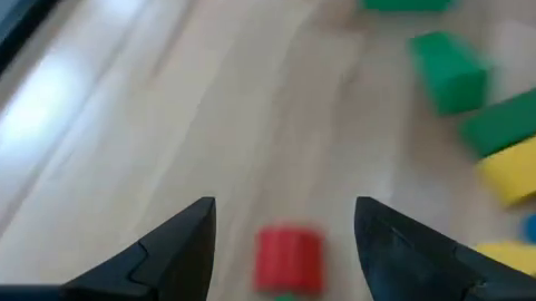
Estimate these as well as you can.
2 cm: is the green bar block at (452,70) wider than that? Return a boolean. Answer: True
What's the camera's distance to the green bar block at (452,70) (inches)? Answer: Roughly 8.2 in
